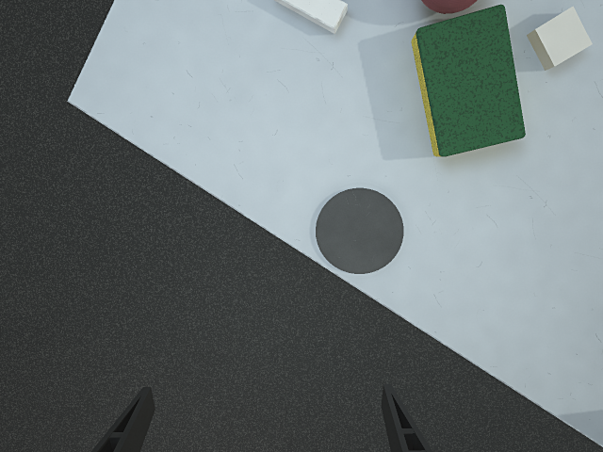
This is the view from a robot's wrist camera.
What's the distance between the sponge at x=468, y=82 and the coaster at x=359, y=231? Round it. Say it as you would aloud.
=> Sixteen centimetres
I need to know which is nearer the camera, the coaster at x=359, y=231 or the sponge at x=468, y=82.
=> The sponge
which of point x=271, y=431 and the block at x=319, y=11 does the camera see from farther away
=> Point x=271, y=431
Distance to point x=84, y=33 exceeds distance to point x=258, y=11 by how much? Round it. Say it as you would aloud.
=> Ninety-three centimetres
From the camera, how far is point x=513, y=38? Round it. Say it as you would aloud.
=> Thirty-six centimetres
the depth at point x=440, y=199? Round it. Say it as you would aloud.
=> Thirty-nine centimetres
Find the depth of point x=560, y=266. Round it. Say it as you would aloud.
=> Thirty-nine centimetres
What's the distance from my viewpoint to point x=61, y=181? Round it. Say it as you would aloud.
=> One hundred forty-one centimetres
